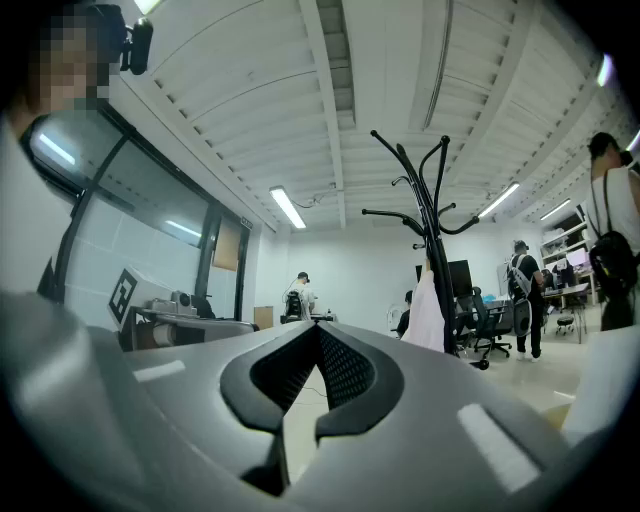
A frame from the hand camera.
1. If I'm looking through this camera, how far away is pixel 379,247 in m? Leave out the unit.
3.08
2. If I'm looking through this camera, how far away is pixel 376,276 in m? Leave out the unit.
2.91
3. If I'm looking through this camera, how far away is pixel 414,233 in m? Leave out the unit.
3.03
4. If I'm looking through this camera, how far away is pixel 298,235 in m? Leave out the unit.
3.50
